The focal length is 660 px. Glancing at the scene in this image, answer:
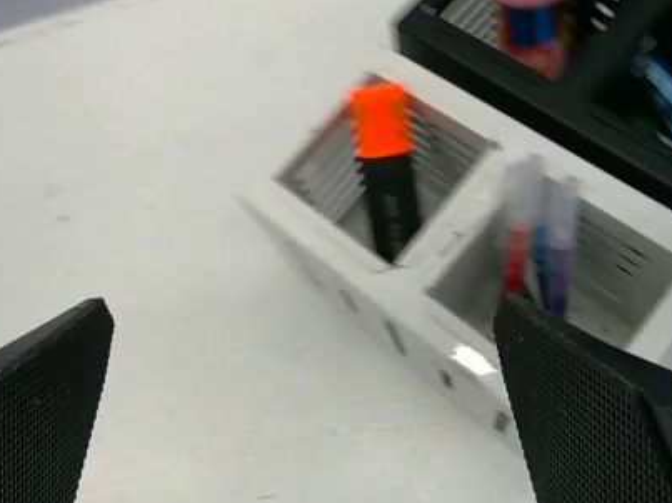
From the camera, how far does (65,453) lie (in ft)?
0.40

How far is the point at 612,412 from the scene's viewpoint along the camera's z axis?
97 mm

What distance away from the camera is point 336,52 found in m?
0.49

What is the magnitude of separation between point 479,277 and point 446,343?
0.06 m

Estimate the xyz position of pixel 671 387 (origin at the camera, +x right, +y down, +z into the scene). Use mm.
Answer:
(49, 20, 98)

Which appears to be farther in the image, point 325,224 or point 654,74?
point 654,74

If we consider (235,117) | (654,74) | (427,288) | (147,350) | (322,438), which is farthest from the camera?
(235,117)

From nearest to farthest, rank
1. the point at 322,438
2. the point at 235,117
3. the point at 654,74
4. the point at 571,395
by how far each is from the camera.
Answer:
1. the point at 571,395
2. the point at 654,74
3. the point at 322,438
4. the point at 235,117

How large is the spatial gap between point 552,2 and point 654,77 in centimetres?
6.6

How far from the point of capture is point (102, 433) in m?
0.42

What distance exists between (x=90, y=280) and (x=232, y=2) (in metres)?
0.25

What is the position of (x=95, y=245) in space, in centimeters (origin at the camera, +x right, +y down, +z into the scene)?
(-17.3, -0.4, 46.6)

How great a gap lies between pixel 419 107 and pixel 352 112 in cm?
3.3

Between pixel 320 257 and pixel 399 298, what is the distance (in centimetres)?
4.0

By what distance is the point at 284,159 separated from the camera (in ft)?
1.03

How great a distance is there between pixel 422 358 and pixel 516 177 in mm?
96

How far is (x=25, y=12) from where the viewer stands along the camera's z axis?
0.57 m

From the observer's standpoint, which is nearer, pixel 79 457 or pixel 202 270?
pixel 79 457

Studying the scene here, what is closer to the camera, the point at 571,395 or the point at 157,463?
the point at 571,395

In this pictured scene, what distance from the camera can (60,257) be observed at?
0.47m

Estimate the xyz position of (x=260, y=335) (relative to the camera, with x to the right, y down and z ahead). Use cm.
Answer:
(-4.8, 5.3, 42.1)

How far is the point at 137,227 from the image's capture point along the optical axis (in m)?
0.47

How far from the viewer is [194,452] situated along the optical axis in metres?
0.40
